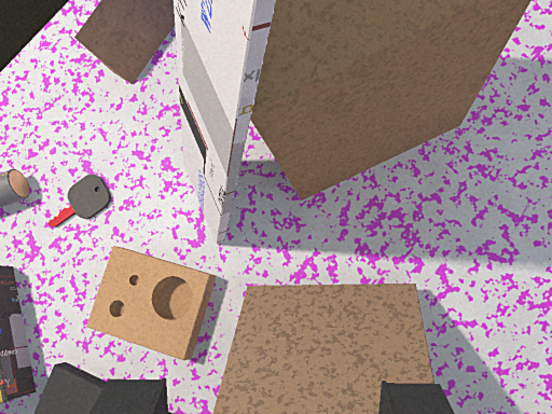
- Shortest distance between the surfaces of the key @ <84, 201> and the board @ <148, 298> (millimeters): 30 mm
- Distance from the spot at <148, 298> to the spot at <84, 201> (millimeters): 82 mm
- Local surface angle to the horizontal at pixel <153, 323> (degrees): 0 deg
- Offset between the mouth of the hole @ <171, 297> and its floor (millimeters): 12 mm
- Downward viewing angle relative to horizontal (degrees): 75 deg
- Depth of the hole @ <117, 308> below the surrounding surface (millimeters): 7 mm
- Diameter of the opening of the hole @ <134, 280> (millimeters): 6 mm
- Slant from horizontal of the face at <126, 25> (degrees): 69 deg
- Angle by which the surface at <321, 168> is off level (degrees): 90 deg
